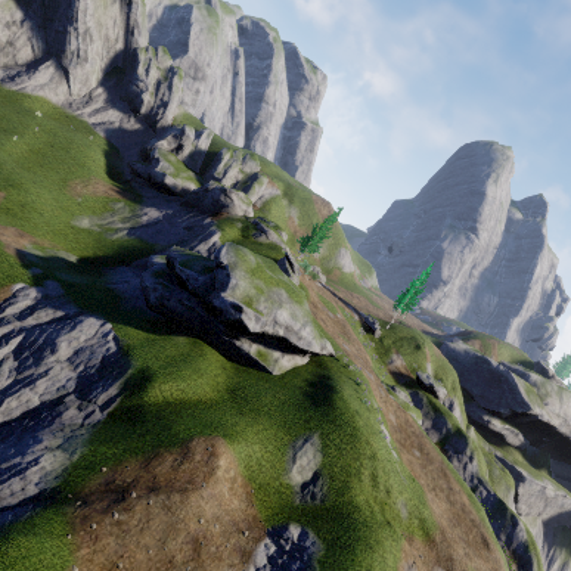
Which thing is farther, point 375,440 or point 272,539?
point 375,440

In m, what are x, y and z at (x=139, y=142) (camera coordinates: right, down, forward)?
(-21.74, -21.44, 70.48)

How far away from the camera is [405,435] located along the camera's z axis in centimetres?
4015

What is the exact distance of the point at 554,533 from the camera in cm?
7061

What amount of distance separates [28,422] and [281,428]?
14.6m

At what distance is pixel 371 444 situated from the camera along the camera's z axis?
31469 millimetres

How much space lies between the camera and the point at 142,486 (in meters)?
23.5

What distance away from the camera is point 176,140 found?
66.2 meters

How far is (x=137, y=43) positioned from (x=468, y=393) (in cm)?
7183

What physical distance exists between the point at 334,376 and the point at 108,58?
2415 inches

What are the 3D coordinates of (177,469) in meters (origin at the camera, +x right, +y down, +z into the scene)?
(-5.57, 9.55, 24.92)

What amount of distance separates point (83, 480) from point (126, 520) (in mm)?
3440

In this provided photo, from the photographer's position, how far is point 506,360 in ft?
253

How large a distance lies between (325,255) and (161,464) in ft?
180

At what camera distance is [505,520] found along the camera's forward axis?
4325 cm

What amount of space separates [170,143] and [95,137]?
10207 mm

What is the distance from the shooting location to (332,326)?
5045 centimetres

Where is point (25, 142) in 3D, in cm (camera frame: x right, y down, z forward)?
(-3048, -1690, 5585)

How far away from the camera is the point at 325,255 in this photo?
250 feet

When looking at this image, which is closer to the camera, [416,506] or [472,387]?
[416,506]

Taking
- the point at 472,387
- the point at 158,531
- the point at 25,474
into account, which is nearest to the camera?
the point at 158,531

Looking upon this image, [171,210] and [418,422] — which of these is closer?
[418,422]

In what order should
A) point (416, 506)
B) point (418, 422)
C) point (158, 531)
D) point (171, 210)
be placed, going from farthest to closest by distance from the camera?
point (171, 210) → point (418, 422) → point (416, 506) → point (158, 531)
